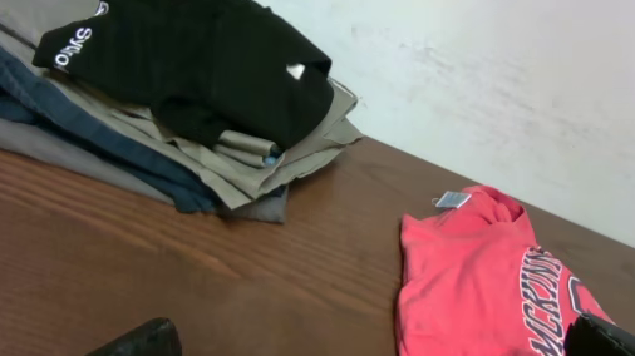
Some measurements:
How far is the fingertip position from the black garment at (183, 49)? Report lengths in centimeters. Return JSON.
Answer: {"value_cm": 31.7}
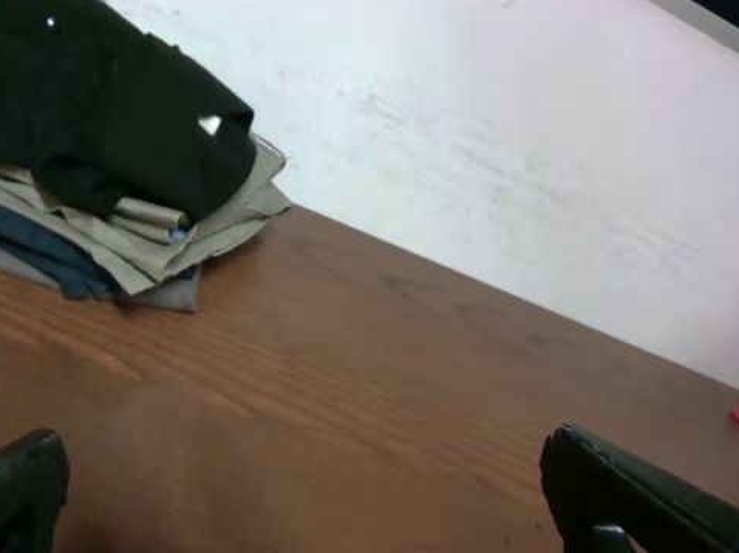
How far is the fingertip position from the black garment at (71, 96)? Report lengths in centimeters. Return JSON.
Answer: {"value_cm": 31.7}
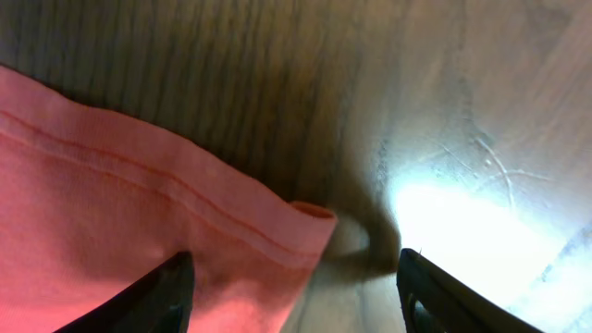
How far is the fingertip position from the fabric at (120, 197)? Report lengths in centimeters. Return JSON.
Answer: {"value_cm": 5.9}
